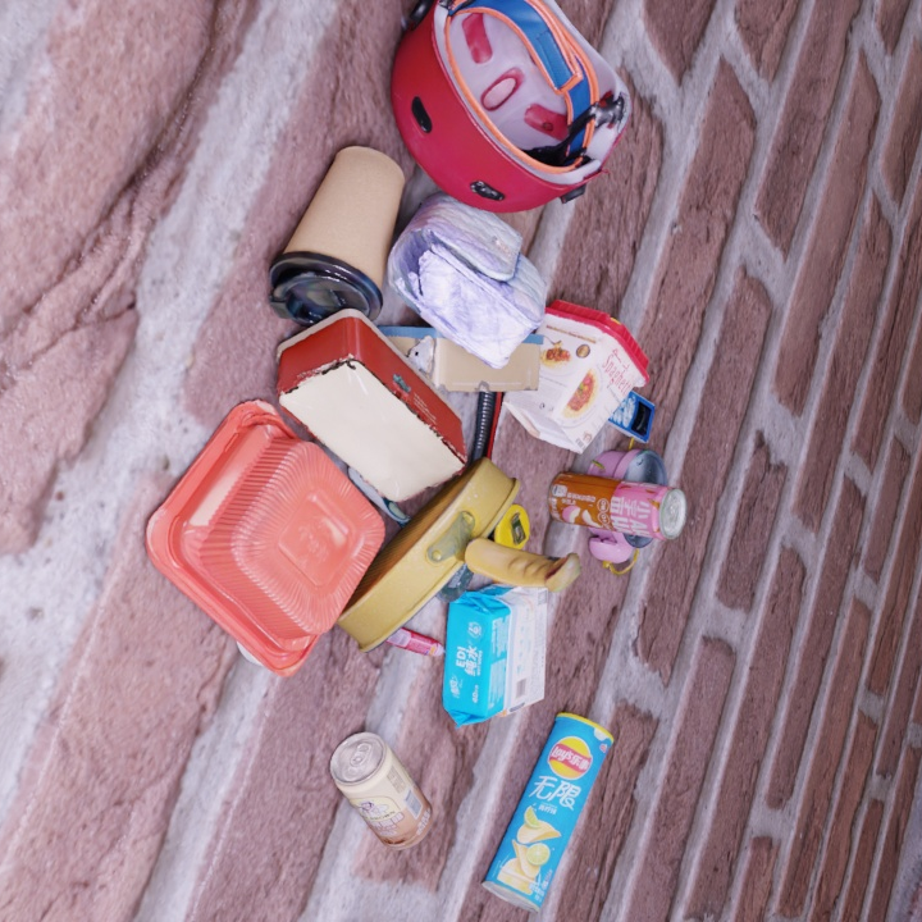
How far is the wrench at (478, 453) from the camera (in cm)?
116.6
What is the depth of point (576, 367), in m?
1.166
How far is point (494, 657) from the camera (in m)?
1.159
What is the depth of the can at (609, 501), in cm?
128.0
